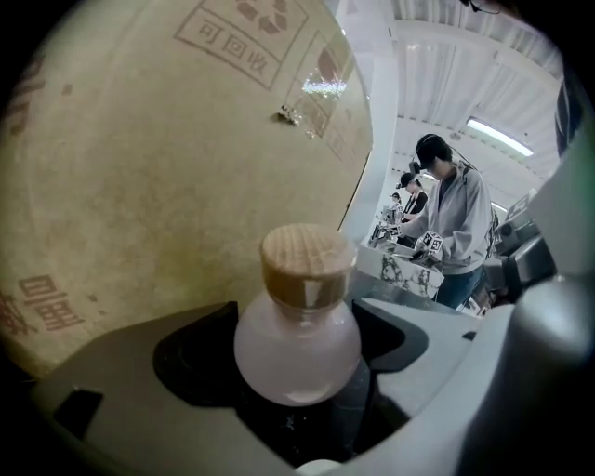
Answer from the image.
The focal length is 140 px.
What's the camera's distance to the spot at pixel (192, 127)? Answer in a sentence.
The photo places the spot at pixel (192, 127) at a depth of 4.0 cm.
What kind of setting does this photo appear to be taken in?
It appears to be an indoor workspace with a white ribbed ceiling and bright strip lighting.
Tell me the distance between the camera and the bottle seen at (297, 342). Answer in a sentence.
In camera coordinates, the bottle seen at (297, 342) has a depth of 6.3 cm.
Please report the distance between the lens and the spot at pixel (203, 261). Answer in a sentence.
Looking through the camera, the spot at pixel (203, 261) is about 7.2 cm away.
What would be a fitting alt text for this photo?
A fisheye view from a gripper shows a round, wooden-topped bottle in front of a cardboard box, with people working in the background.
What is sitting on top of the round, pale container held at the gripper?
A wooden cap or stopper sits on top of it.
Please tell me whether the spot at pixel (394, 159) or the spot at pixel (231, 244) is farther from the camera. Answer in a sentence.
In terms of distance to the camera, between the spot at pixel (394, 159) and the spot at pixel (231, 244) the larger belongs to the spot at pixel (394, 159).
